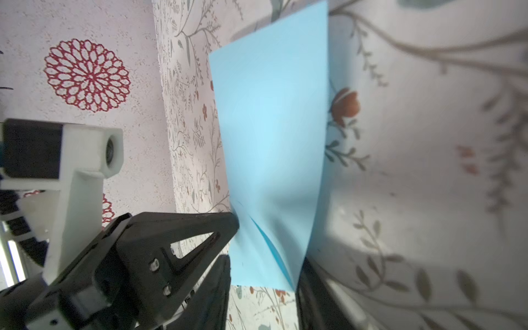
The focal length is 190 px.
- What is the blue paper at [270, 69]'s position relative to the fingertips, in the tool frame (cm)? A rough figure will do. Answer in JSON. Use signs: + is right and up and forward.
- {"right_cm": 1, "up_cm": 8, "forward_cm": 4}
